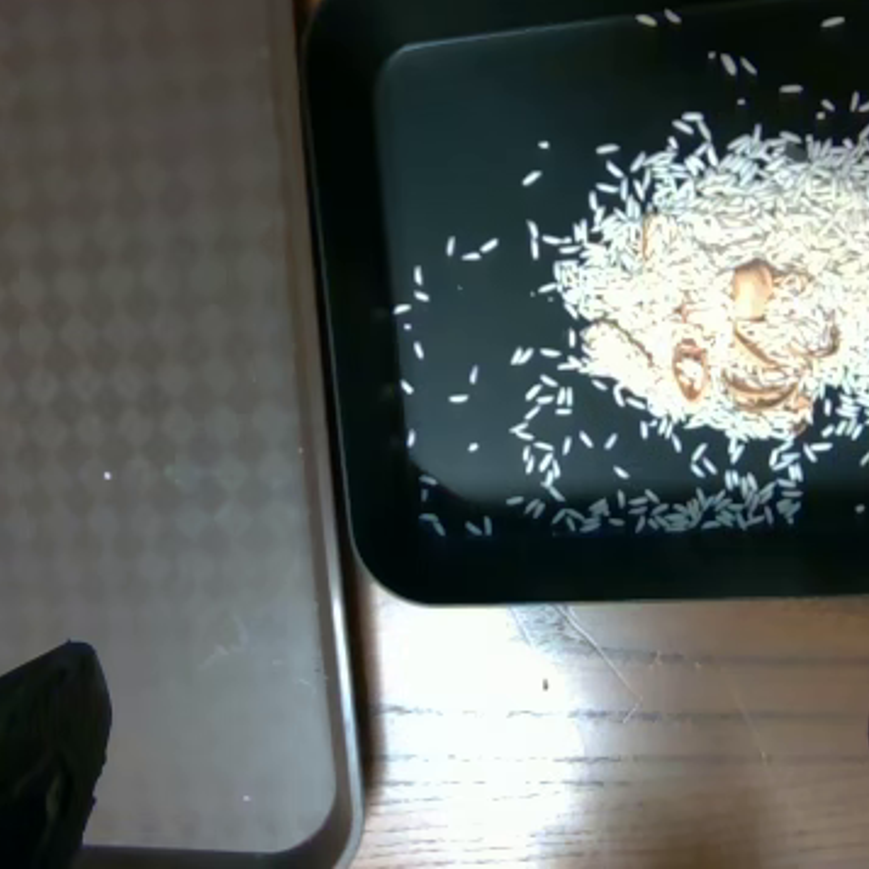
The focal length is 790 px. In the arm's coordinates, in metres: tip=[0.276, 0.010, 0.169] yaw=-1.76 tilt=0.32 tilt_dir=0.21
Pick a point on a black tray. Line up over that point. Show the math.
Black tray: pixel (456, 79)
Going straight down, the gripper lands at: (550, 461)
Error right in the image ≈ -0.032 m
Error up in the image ≈ 0.125 m
Image right, in the arm's axes = (cos(yaw), sin(yaw)) = (cos(-1.76), sin(-1.76)) = (-0.188, -0.982)
Image up, in the arm's axes = (-sin(yaw), cos(yaw)) = (0.982, -0.188)
Move = error right × image right + error up × image up = -0.032 × (-0.188, -0.982) + 0.125 × (0.982, -0.188) = (0.129, 0.008) m
Target = tip + move = (0.276, 0.010) + (0.129, 0.008) = (0.405, 0.018) m
Length of the move = √(0.129² + 0.008²) = 0.129 m
Lined up to begin with (within 0.02 m)? 0.129 ≥ 0.02, so no
